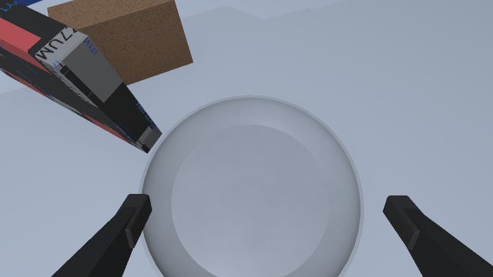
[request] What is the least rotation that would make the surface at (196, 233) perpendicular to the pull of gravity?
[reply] 0 deg
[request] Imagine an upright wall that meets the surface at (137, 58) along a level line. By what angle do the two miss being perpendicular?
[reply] 90 deg
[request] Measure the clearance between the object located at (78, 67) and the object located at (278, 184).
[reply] 1.3 centimetres
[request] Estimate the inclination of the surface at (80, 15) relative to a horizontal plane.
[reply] 0 deg
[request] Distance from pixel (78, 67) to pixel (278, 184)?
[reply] 14.3 centimetres
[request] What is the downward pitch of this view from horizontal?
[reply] 66 deg
